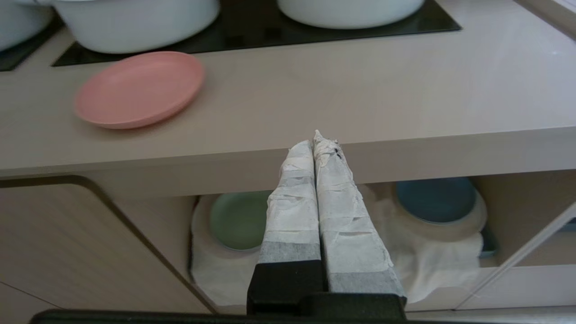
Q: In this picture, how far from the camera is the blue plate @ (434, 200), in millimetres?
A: 741 mm
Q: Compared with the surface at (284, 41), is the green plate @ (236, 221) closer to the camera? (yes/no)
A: no
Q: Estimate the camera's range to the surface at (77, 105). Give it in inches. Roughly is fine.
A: 16 in
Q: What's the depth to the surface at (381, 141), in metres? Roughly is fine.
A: 0.35 m
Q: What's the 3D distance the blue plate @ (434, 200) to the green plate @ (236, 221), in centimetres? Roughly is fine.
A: 52 cm
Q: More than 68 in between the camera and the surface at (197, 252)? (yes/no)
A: no
